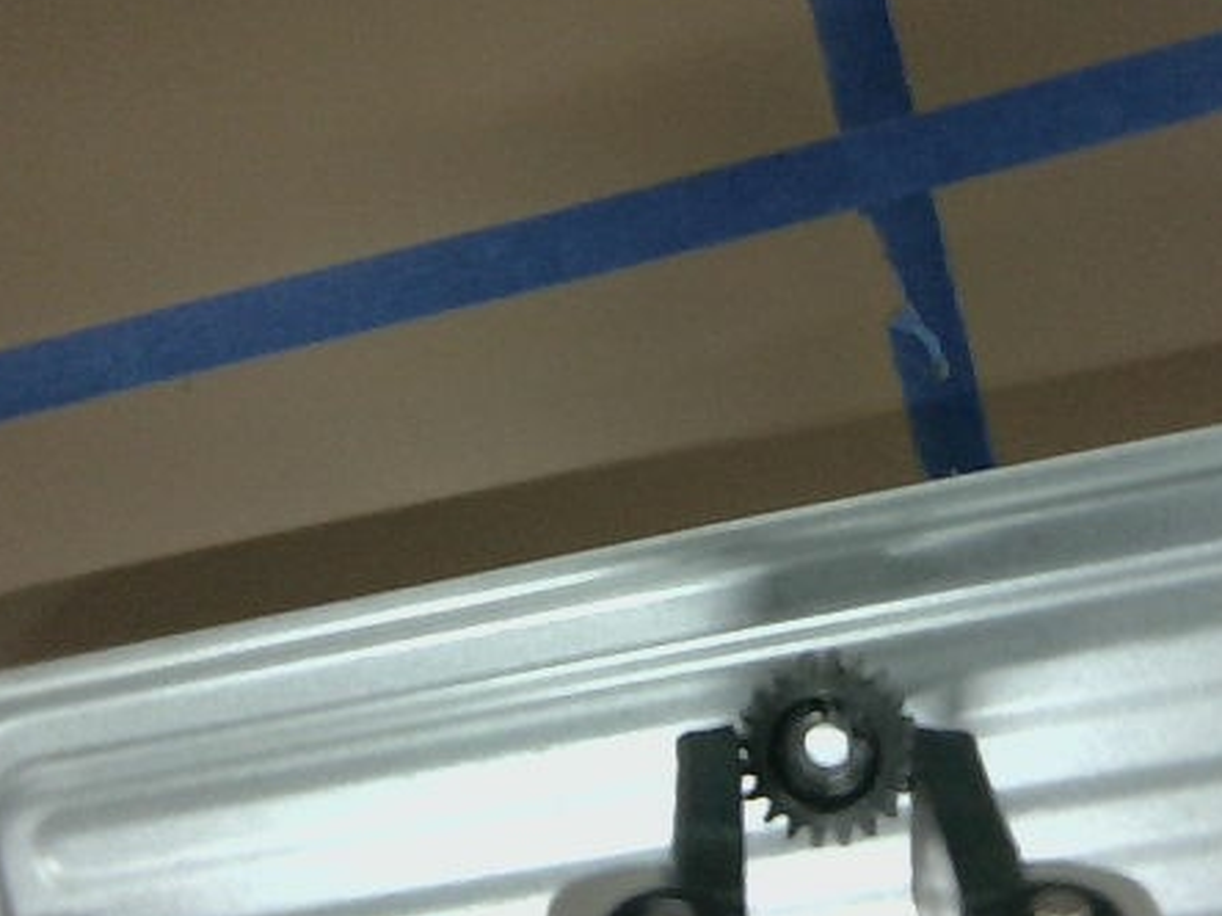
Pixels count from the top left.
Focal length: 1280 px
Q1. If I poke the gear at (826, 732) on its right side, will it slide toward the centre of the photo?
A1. yes

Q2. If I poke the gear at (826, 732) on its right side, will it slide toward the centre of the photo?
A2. yes

